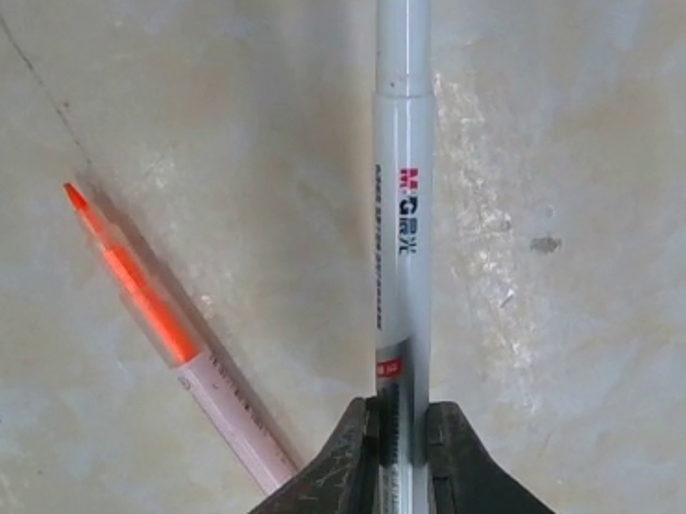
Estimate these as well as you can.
What distance is there between the spot at pixel <331, 196> and the spot at pixel <306, 128> (inches)? Digits only. -> 0.6
please estimate depth for the spot at pixel <331, 196>
(Unit: inches) Digits only. -> 6.7
Nearer to camera: the spot at pixel <649, 481>, or the spot at pixel <442, 26>? -> spot at pixel <442, 26>
How far is the spot at pixel <442, 26> from the spot at pixel <224, 198> (inches)? Digits only. -> 2.4
distance from camera to the spot at pixel <23, 298> (inches)? Digits only. -> 6.8
How long would a straight line from the spot at pixel <23, 298> to the spot at pixel <649, 481> be (inches)? Digits only. -> 6.7
